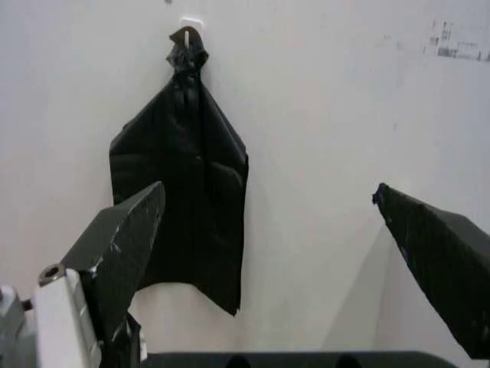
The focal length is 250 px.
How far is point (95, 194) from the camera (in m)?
0.568
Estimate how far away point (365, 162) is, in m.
0.547
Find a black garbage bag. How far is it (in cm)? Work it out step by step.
Position in the image: (181, 143)
Edges: (110, 164), (247, 173)
Size in pixels = √((247 - 110)² + (173 - 164)²) = 137 px
Real size ≈ 27.2 cm
Depth = focal length · real size / size in pixels = 250 · 27.2 / 137 = 49.6 cm
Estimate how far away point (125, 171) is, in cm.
50.2
